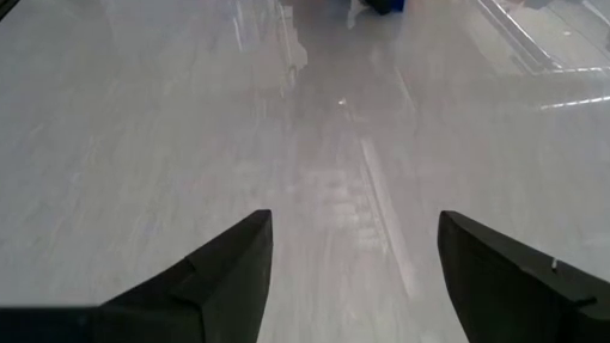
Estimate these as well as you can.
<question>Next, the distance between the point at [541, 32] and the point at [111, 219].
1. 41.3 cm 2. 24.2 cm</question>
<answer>1</answer>
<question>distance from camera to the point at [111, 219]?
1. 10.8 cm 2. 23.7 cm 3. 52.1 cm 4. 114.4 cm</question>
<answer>2</answer>
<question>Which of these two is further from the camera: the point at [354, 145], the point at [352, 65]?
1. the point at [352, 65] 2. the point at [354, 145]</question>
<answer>1</answer>
